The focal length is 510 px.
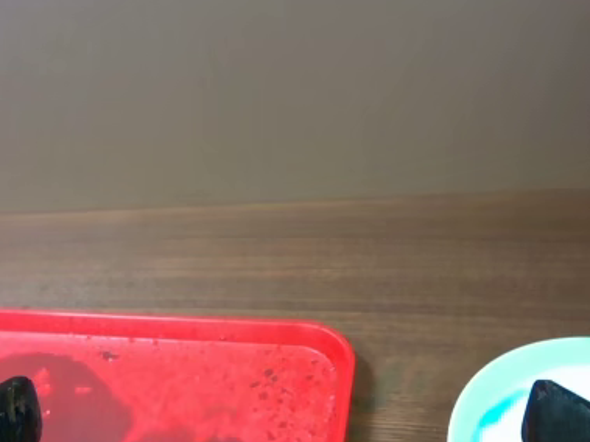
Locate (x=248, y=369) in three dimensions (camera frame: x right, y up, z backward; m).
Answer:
(-0.034, -0.108, -0.367)

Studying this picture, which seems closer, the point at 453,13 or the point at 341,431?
the point at 341,431

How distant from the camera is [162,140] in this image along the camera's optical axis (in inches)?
25.00

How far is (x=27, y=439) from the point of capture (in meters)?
0.089

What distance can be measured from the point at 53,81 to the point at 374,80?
0.396 m

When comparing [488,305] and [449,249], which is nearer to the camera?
[488,305]

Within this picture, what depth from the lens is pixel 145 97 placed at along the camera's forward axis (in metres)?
0.613

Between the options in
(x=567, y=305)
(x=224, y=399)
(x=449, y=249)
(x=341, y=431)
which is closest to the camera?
(x=341, y=431)

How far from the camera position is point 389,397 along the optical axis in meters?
0.335

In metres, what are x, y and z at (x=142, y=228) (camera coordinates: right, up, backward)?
(-0.192, -0.009, -0.630)

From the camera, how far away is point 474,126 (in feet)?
1.860

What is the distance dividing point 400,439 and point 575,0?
450mm

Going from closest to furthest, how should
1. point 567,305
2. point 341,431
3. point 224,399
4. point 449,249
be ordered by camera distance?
1. point 341,431
2. point 224,399
3. point 567,305
4. point 449,249

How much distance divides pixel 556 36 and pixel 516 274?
25.4 centimetres

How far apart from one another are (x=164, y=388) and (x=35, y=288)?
0.808 ft

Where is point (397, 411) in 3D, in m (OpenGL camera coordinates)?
(0.065, -0.121, -0.323)

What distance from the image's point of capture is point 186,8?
55.7 cm

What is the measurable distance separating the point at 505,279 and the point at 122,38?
1.601 ft

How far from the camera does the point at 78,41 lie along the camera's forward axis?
1.946 ft

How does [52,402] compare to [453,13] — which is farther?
[453,13]

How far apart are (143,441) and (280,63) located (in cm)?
41.2

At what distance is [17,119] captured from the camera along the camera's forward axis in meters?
0.655

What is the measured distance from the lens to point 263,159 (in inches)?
24.62
